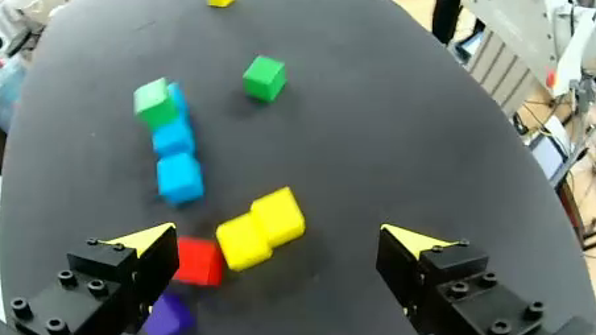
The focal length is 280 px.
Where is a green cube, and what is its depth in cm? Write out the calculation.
Location: (265, 78)
Opposite edges: (258, 98), (271, 58)
Size in pixels = √((271 − 258)² + (98 − 58)²) = 42 px
Actual size ≈ 4.3 cm
Distance from the camera = focal length × actual size / size in pixels = 280 × 4.3 / 42 = 28.7 cm
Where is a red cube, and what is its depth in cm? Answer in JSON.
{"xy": [201, 259], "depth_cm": 18.2}
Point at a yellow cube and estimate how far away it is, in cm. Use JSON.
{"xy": [244, 247], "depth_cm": 18.5}
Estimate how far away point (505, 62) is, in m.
0.44
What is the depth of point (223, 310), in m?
0.18
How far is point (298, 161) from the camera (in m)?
0.25
